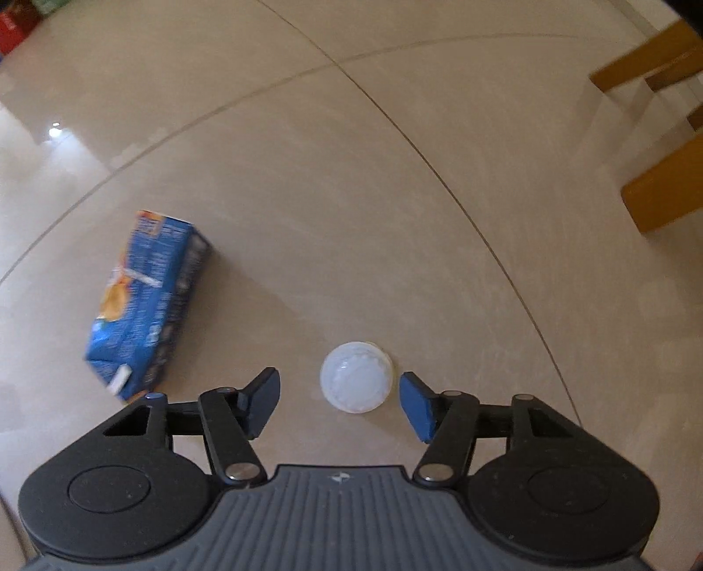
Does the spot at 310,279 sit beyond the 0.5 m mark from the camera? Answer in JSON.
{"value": false}

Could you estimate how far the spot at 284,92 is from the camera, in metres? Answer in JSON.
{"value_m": 0.263}

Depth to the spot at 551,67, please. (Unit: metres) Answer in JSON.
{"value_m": 0.322}

